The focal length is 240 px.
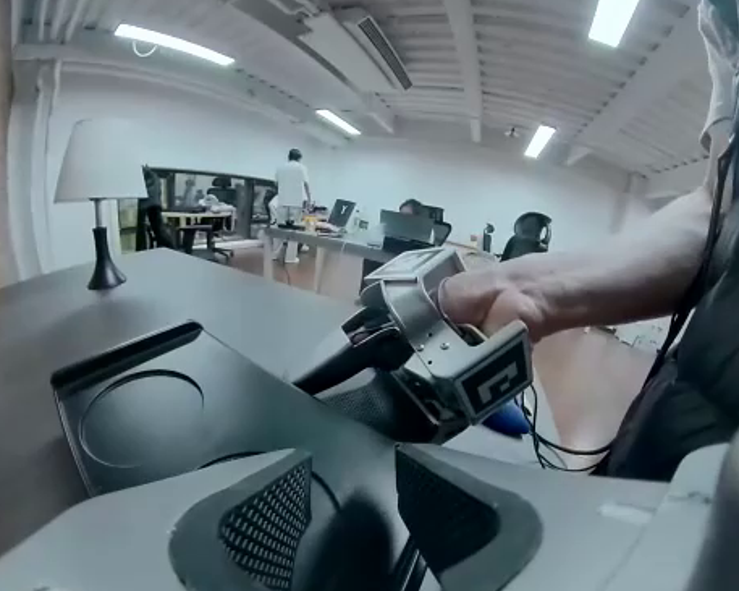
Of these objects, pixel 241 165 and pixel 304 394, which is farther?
pixel 241 165

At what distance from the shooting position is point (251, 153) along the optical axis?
3.496 m

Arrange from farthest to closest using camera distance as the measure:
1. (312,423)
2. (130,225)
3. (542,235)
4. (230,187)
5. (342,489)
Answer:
(230,187), (130,225), (542,235), (312,423), (342,489)

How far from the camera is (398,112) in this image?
3851 mm

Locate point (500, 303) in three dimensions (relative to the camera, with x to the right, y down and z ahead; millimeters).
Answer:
(83, 4, 147)

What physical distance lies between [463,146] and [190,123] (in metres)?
4.247

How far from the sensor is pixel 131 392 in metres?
0.113

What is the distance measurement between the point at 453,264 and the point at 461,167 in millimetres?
4594

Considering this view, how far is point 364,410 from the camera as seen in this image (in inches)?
6.58

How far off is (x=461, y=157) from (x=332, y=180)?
2436 millimetres

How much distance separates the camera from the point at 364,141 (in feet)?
14.173

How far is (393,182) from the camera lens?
433.2cm

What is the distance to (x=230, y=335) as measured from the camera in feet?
1.086

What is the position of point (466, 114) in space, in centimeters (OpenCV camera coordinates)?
(156.4, -287.9, 334.8)

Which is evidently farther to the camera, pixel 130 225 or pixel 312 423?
pixel 130 225

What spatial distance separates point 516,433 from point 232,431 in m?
0.301

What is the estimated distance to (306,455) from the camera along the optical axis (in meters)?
0.091

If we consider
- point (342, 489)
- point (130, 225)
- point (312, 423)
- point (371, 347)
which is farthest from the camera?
point (130, 225)

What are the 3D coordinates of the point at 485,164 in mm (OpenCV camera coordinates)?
(1992, -2245, 3790)

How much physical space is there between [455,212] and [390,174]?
4.460ft

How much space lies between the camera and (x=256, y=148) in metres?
3.533

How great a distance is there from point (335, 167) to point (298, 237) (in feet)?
12.308

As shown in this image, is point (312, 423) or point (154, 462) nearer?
point (154, 462)
